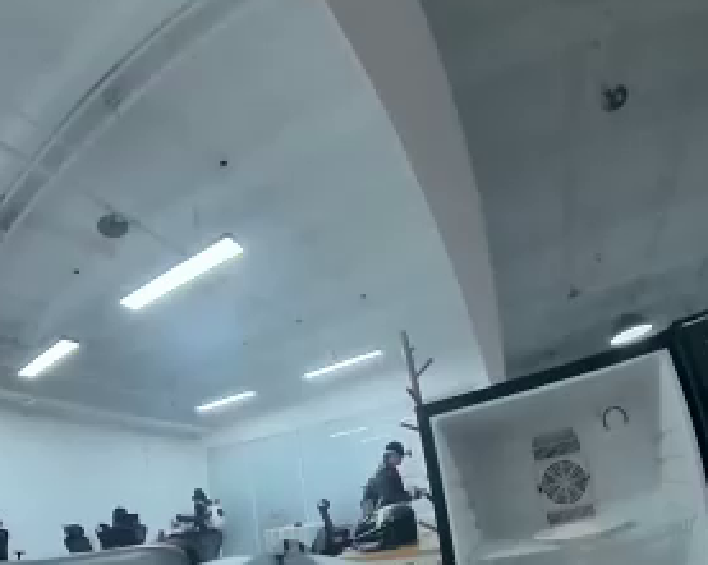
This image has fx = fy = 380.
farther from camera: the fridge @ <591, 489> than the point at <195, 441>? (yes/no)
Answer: No.
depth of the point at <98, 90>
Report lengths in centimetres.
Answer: I'd estimate 188.6 cm.
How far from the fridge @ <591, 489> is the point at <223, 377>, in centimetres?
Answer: Best guess: 568.4 cm.
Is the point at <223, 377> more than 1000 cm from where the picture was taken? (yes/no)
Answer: No.
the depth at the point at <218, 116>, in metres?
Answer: It's about 2.542 m away.
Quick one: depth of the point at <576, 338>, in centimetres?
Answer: Roughly 538.3 cm from the viewpoint.
